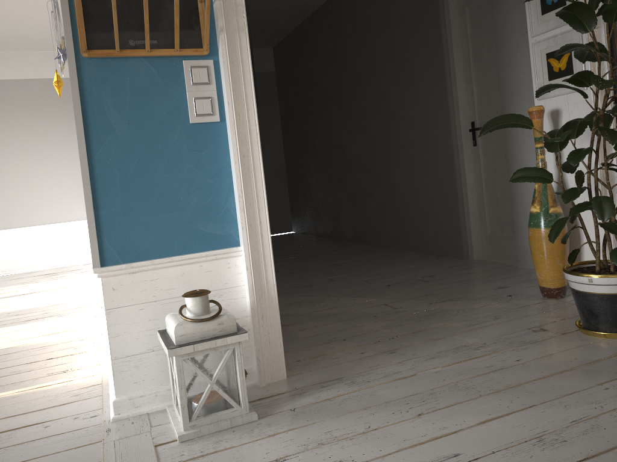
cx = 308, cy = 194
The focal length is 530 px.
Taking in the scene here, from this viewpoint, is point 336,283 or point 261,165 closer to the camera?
point 261,165

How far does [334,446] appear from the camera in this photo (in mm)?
1677

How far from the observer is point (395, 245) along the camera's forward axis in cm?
567

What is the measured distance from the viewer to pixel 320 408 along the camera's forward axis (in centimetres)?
197

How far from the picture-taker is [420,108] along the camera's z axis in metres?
4.95

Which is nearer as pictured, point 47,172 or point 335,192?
point 335,192

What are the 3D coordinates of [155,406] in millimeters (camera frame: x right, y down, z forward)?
(-605, 839, 2110)

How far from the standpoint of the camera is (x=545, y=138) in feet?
8.40

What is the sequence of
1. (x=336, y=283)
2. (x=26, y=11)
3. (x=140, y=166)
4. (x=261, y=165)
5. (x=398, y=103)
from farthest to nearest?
(x=26, y=11) > (x=398, y=103) > (x=336, y=283) > (x=261, y=165) > (x=140, y=166)

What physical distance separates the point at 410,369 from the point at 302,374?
47cm

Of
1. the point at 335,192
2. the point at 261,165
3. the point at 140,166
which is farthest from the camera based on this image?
the point at 335,192

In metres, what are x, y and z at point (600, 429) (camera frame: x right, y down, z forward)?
(0.88, 0.71, 1.61)

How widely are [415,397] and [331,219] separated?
205 inches

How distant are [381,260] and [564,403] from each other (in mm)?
3255

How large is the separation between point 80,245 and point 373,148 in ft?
14.6

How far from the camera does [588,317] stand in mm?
2417

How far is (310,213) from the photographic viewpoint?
7886 millimetres

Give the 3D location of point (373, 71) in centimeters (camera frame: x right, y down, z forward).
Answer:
(69, -131, 569)

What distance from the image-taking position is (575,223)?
3174mm

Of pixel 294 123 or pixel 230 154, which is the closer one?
pixel 230 154

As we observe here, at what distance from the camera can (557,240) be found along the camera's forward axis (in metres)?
3.01

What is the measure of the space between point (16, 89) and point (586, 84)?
7211mm

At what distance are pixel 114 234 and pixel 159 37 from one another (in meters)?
0.81
